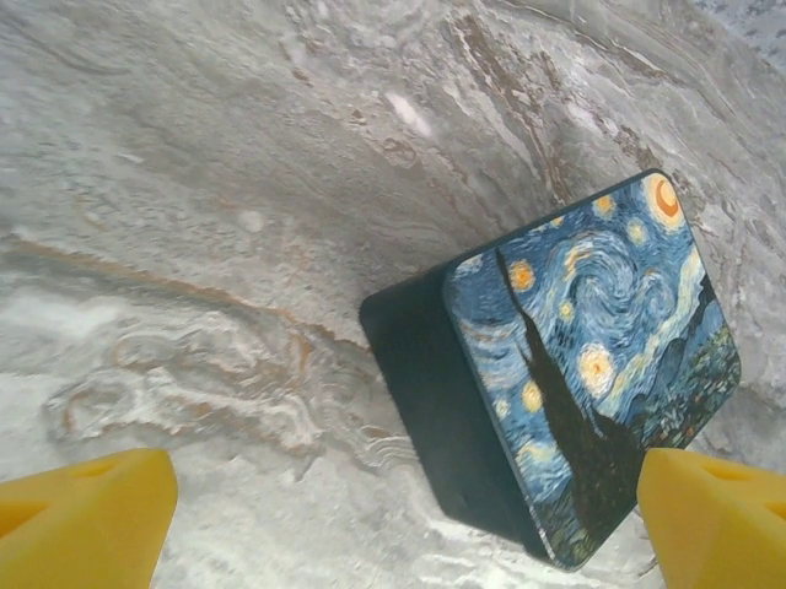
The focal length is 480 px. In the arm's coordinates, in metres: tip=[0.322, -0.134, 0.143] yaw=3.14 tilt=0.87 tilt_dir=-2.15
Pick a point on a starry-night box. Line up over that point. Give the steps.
Starry-night box: at (602, 369)
Going straight down, the gripper lands at: (234, 439)
Error right in the image: about 0.136 m
Error up in the image: about 0.028 m
Image right, in the arm's axes = (cos(yaw), sin(yaw)) = (cos(3.14), sin(3.14)) = (-1.000, 0.002)
Image up, in the arm's axes = (-sin(yaw), cos(yaw)) = (-0.002, -1.000)
Move = error right * image right + error up * image up = 0.136 * (-1.000, 0.002) + 0.028 * (-0.002, -1.000) = (-0.136, -0.028) m
Target = tip + move = (0.322, -0.134) + (-0.136, -0.028) = (0.186, -0.162) m
Distance to move = sqrt((-0.136)^2 + (-0.028)^2) = 0.139 m
Lined up to begin with (within 0.02 m)? 0.139 >= 0.02, so no
